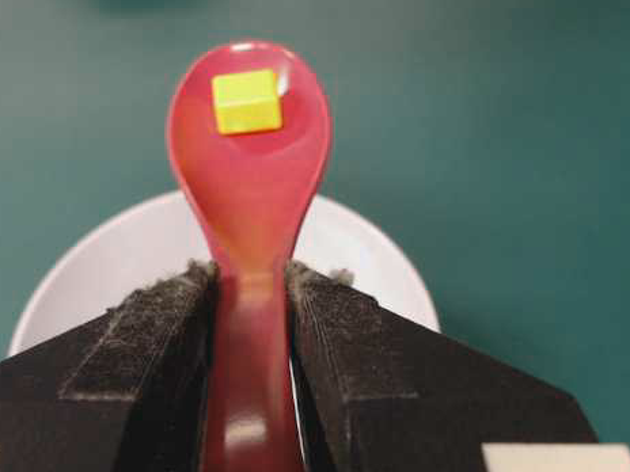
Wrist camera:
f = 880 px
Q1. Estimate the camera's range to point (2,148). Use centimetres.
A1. 46.9

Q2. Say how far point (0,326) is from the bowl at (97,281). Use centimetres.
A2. 7.9

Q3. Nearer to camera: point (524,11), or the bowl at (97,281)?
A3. bowl at (97,281)

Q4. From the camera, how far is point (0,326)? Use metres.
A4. 0.400

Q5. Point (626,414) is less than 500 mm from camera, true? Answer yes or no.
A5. yes

